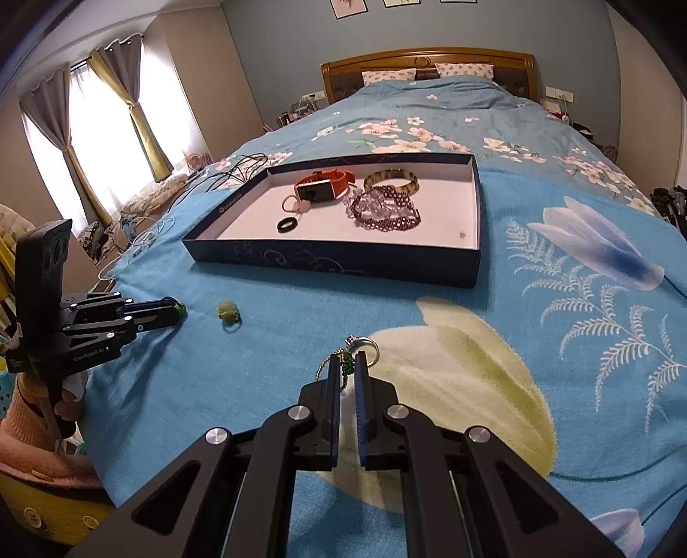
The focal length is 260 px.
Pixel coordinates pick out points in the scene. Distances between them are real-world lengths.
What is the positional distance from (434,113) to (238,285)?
108.8 centimetres

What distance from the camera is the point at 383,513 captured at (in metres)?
0.087

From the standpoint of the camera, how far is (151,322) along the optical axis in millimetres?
178

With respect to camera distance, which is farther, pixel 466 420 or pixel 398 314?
pixel 398 314

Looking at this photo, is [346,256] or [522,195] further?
[522,195]

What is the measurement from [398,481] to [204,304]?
0.208 metres

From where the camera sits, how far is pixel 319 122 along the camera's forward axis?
1068mm

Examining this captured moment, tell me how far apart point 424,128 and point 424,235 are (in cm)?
69.7

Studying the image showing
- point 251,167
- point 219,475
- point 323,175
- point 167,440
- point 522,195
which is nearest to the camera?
point 219,475

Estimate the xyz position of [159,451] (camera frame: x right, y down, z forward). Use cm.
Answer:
(-12.7, 10.6, 12.4)

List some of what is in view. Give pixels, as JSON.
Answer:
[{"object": "silver ring", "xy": [357, 341]}, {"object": "green beaded earring", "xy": [347, 365]}]

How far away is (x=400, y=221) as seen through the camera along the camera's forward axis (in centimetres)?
22.3

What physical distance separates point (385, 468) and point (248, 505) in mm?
42

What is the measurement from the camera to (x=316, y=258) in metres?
0.194

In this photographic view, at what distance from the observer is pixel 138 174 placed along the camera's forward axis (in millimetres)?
1748

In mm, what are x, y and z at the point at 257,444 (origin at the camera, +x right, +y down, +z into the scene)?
(-25, 42, 64)

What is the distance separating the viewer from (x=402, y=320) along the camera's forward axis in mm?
158

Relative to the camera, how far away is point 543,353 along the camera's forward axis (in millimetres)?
116
